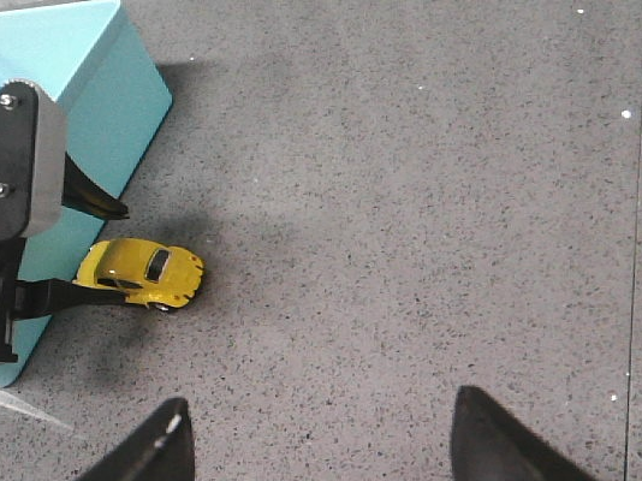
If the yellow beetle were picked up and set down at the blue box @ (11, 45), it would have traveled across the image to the left.
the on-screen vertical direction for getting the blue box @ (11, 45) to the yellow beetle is down
